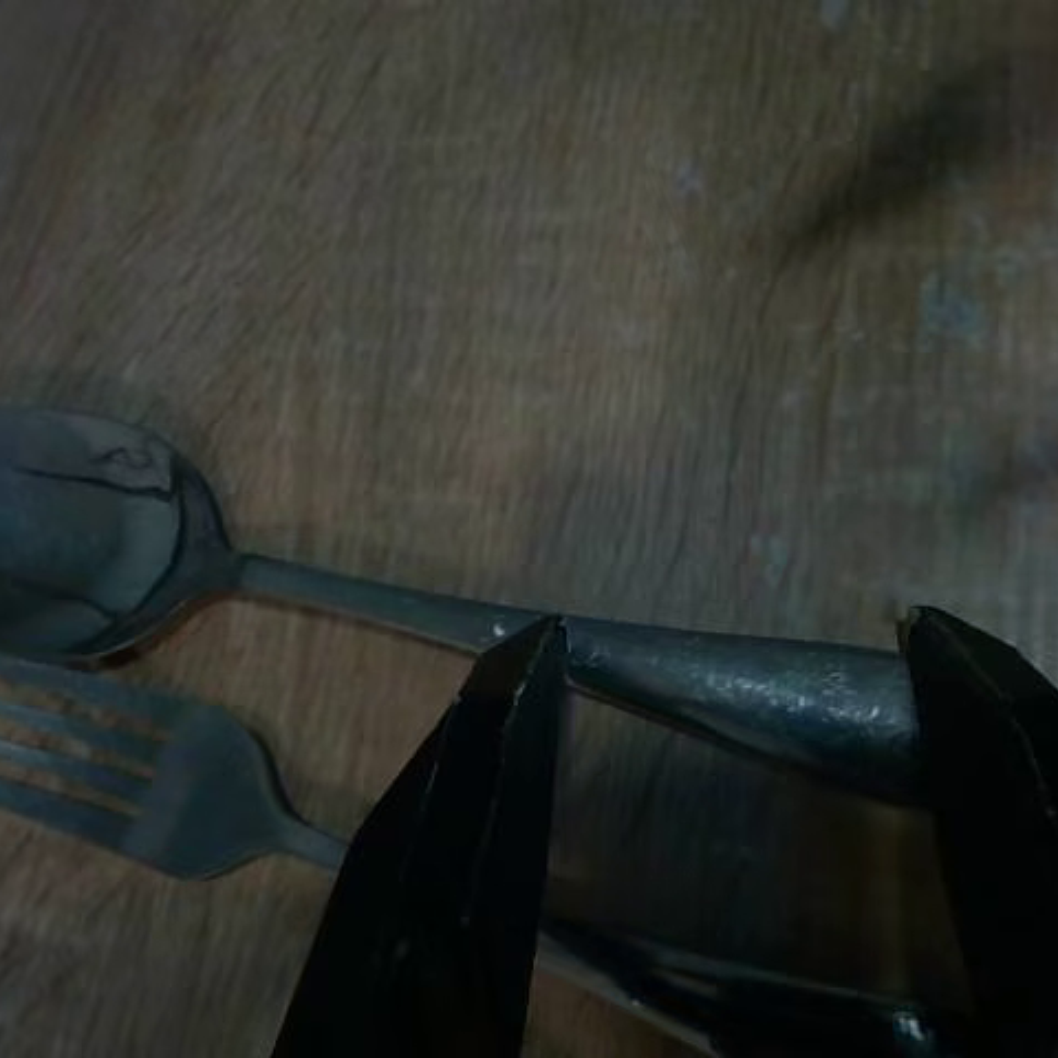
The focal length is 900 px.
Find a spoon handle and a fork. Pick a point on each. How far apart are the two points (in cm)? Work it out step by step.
Spoon handle: at (825, 710), depth ≈ 11.2 cm
Fork: at (197, 792), depth ≈ 12.9 cm
Gap in the image plane ≈ 8.8 cm
Depth gap = 12.9 − 11.2 = 1.7 cm
Distance = √(gap in the image plane² + depth gap²) = √(8.8² + 1.7²) = 9.0 cm
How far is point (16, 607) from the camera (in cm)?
13.5
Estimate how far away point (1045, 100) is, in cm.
13.2
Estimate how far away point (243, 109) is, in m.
0.17
